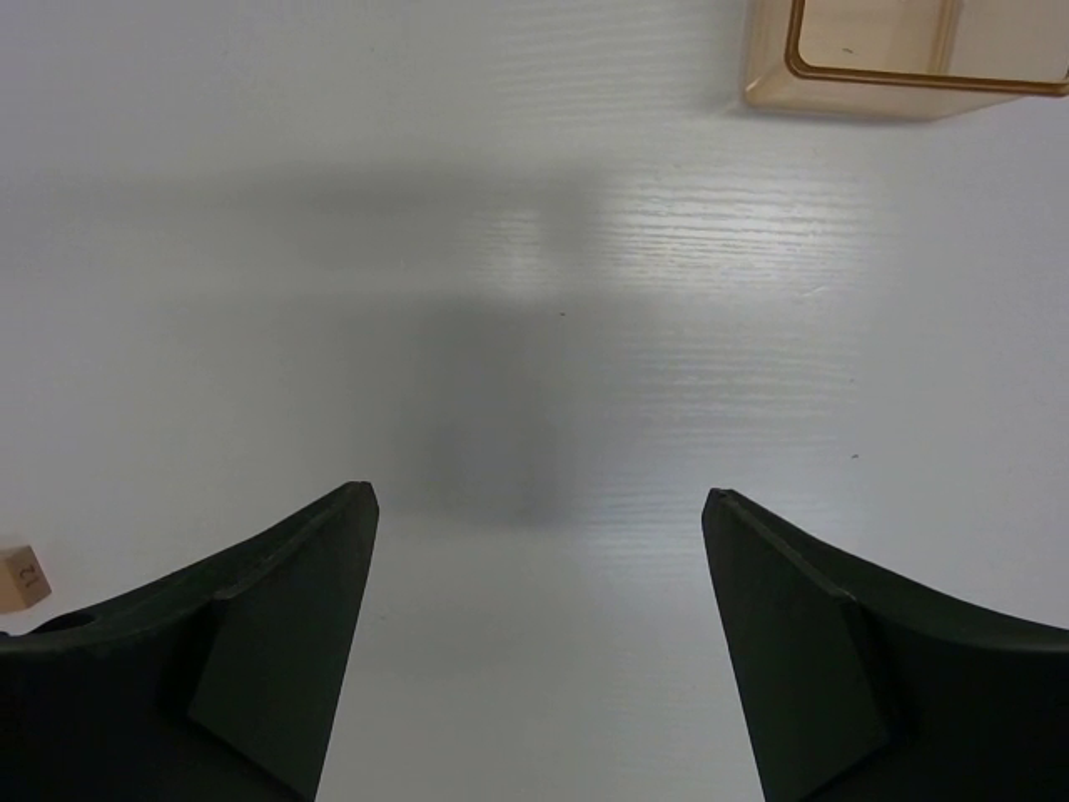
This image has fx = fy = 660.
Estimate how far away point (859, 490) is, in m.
0.270
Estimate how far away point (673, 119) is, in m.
0.236
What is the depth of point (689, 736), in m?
0.303
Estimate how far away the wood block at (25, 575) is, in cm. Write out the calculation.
Actual span ≈ 2.6 cm
Edge pixels: (25, 547), (25, 607)
Span in pixels = 607 − 547 = 60 px
Distance = focal length × actual span ÷ span in pixels = 660 × 2.6 ÷ 60 = 28.6 cm
